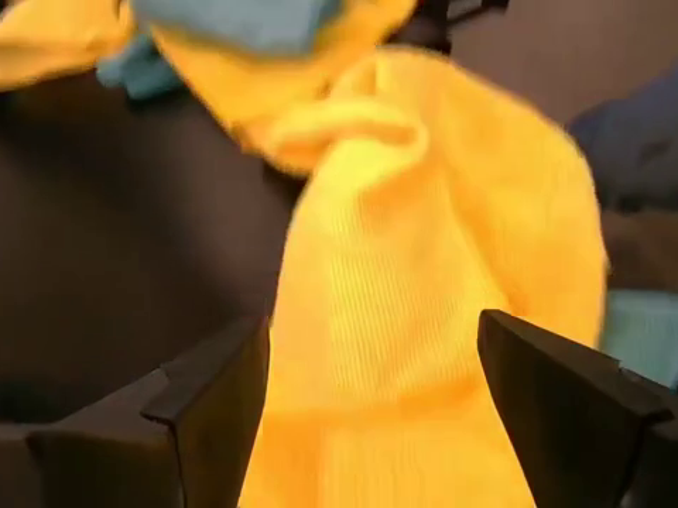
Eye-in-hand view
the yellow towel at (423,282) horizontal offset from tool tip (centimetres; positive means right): 2.4
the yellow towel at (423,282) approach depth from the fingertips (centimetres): 6.9
